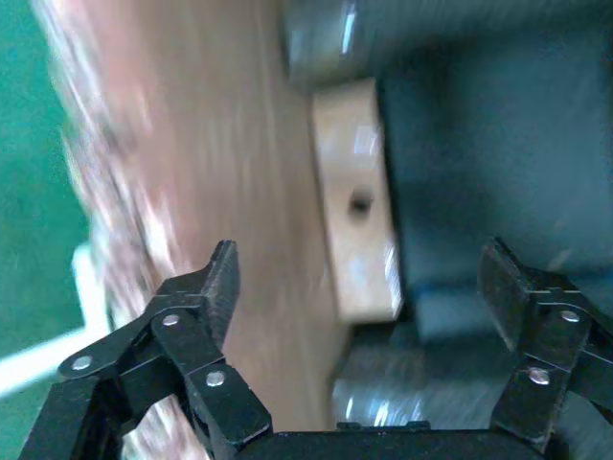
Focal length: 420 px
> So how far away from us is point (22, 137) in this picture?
Point (22, 137) sits about 42.1 cm away.
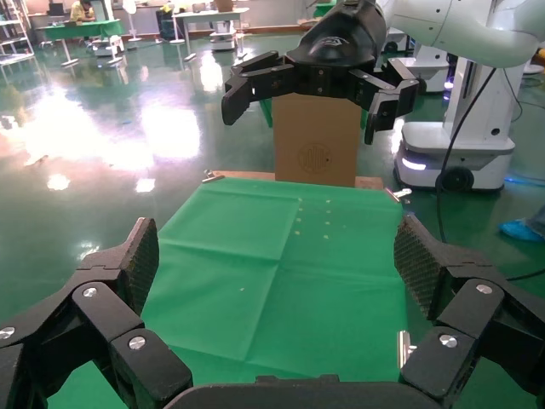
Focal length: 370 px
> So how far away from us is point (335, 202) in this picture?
Point (335, 202) sits about 105.9 cm away.
